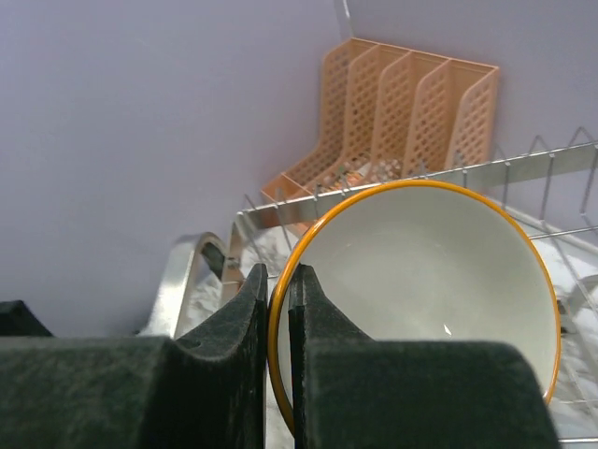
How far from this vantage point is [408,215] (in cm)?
16.0

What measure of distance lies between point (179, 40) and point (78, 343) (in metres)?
0.65

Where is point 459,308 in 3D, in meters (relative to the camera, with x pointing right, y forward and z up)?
(0.073, 0.169, -0.038)

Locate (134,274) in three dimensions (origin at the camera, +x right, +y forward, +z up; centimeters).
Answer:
(-33.1, 72.6, -9.6)

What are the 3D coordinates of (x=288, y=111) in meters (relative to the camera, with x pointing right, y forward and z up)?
(-0.026, 0.768, 0.239)

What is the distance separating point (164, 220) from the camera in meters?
0.71

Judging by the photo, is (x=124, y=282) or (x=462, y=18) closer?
(x=462, y=18)

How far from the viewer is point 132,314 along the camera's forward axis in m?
0.77

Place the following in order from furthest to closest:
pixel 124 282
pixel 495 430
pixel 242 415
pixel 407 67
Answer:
1. pixel 124 282
2. pixel 407 67
3. pixel 242 415
4. pixel 495 430

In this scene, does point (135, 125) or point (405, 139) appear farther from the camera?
point (405, 139)

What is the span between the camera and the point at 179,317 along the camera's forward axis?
0.22 meters

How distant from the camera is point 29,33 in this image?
0.47 metres

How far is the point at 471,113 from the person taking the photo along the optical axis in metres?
0.56

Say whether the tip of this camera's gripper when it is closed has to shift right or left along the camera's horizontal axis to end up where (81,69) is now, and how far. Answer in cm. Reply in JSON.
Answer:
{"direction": "left", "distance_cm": 30.7}

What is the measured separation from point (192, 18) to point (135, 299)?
1.773 feet

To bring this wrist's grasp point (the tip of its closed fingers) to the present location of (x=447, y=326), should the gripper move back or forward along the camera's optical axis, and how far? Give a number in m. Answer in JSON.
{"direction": "forward", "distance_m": 0.020}

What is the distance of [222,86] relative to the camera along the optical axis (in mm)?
658

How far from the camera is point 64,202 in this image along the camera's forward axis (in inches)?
23.14

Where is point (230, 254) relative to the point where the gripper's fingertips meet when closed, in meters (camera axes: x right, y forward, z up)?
(-0.052, 0.160, -0.006)

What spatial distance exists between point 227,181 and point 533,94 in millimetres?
552

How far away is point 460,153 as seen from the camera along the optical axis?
60.1 centimetres

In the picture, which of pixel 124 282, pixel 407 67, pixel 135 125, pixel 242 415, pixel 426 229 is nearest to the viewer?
pixel 242 415

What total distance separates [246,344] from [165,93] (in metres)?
0.62

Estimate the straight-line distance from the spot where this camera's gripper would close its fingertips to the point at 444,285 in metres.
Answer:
0.08

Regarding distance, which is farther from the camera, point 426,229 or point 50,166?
point 50,166

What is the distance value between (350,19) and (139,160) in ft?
1.64

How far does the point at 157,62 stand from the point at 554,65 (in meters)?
0.58
